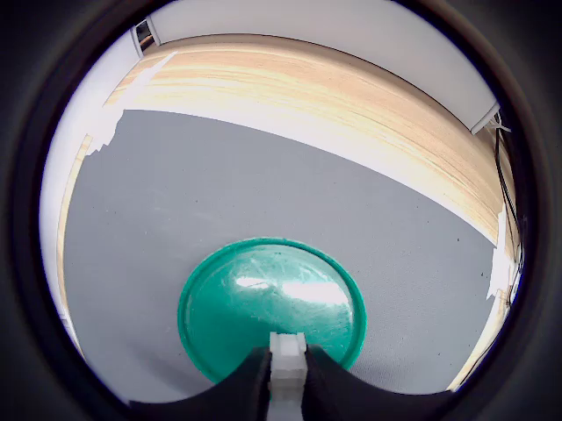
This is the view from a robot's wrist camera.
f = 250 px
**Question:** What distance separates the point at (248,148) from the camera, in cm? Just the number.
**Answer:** 11.9

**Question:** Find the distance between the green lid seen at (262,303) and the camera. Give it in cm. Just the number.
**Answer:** 10.1

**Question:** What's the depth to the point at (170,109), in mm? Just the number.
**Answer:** 127

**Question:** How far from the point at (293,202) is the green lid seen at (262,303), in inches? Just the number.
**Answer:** 1.9

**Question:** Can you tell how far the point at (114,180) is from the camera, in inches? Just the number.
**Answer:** 4.6

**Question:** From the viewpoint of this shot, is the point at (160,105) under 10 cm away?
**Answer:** no

